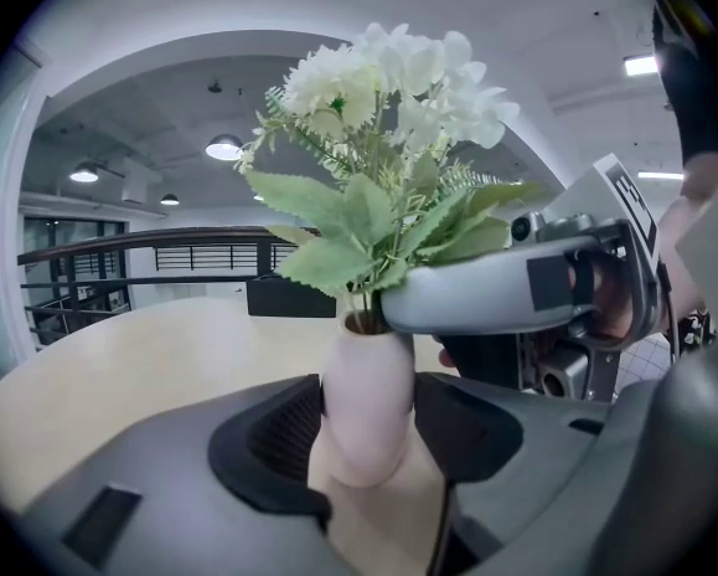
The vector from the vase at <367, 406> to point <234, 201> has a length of 5.839 metres.
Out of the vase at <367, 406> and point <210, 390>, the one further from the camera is point <210, 390>.
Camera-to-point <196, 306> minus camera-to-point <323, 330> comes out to 0.062 metres.
